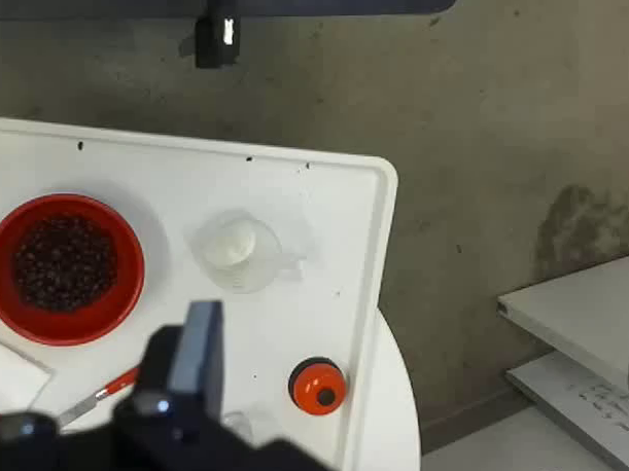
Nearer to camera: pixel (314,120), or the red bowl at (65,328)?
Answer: The red bowl at (65,328)
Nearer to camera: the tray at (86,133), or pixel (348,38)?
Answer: The tray at (86,133)
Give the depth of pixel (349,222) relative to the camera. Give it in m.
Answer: Roughly 0.907 m
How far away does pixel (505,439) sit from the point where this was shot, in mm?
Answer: Roughly 1597 mm
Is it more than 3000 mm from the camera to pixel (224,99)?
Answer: No
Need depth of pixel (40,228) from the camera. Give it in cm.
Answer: Roughly 79.8 cm
